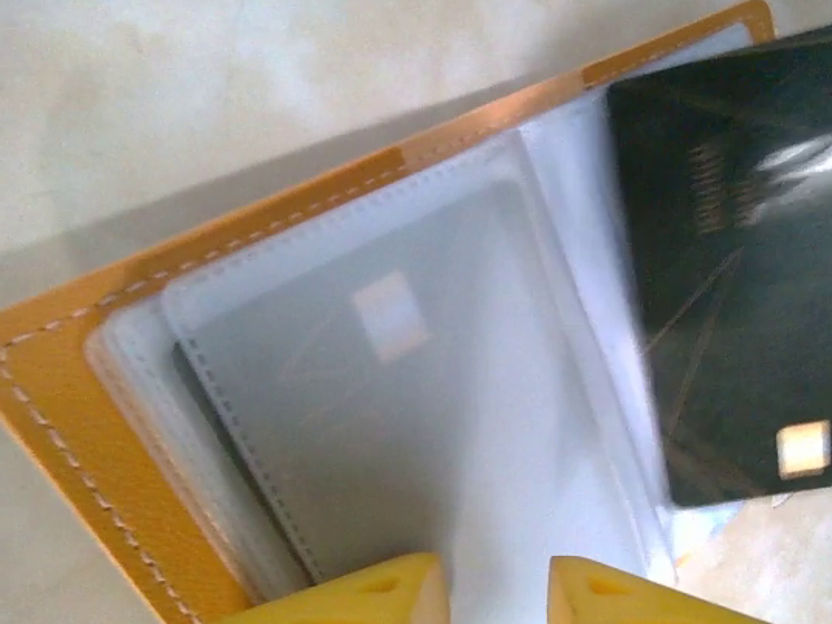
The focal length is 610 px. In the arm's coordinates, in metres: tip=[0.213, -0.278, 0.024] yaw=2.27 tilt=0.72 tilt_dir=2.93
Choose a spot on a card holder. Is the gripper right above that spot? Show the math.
Card holder: at (70, 452)
Spot straight below the gripper: (459, 567)
Gap right in the image: about -0.053 m
Gap up in the image: about 0.024 m
Image right, in the arm's axes = (cos(yaw), sin(yaw)) = (cos(2.27), sin(2.27)) = (-0.644, 0.765)
Image up, in the arm's axes = (-sin(yaw), cos(yaw)) = (-0.765, -0.644)
Move = gap right * image right + gap up * image up = -0.053 * (-0.644, 0.765) + 0.024 * (-0.765, -0.644) = (0.016, -0.056) m
Target = tip + move = (0.213, -0.278) + (0.016, -0.056) = (0.229, -0.334) m
Distance to move = sqrt(0.016^2 + (-0.056)^2) = 0.058 m
Lined up (within 0.02 m)? 0.058 >= 0.02, so no
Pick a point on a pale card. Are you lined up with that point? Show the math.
Pale card: at (374, 389)
Spot straight below the gripper: (459, 567)
Gap right in the image: about -0.016 m
Gap up in the image: about 0.031 m
Image right, in the arm's axes = (cos(yaw), sin(yaw)) = (cos(2.27), sin(2.27)) = (-0.644, 0.765)
Image up, in the arm's axes = (-sin(yaw), cos(yaw)) = (-0.765, -0.644)
Move = gap right * image right + gap up * image up = -0.016 * (-0.644, 0.765) + 0.031 * (-0.765, -0.644) = (-0.013, -0.032) m
Target = tip + move = (0.213, -0.278) + (-0.013, -0.032) = (0.200, -0.310) m
Distance to move = sqrt((-0.013)^2 + (-0.032)^2) = 0.035 m
Lined up (within 0.02 m)? 0.035 >= 0.02, so no
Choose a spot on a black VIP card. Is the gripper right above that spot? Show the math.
Black VIP card: at (775, 265)
Spot straight below the gripper: (459, 567)
Gap right in the image: about 0.046 m
Gap up in the image: about 0.050 m
Image right, in the arm's axes = (cos(yaw), sin(yaw)) = (cos(2.27), sin(2.27)) = (-0.644, 0.765)
Image up, in the arm's axes = (-sin(yaw), cos(yaw)) = (-0.765, -0.644)
Move = gap right * image right + gap up * image up = 0.046 * (-0.644, 0.765) + 0.050 * (-0.765, -0.644) = (-0.068, 0.003) m
Target = tip + move = (0.213, -0.278) + (-0.068, 0.003) = (0.145, -0.275) m
Distance to move = sqrt((-0.068)^2 + 0.003^2) = 0.068 m
Lined up (within 0.02 m)? 0.068 >= 0.02, so no
